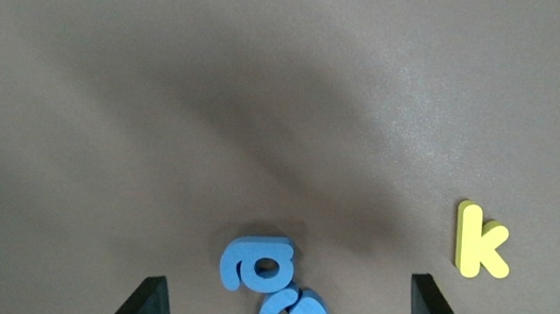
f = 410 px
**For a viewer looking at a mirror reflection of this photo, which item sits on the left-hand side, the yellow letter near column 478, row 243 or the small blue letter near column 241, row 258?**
The yellow letter.

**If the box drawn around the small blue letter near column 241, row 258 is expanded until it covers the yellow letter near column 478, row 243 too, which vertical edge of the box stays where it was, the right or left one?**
Left.

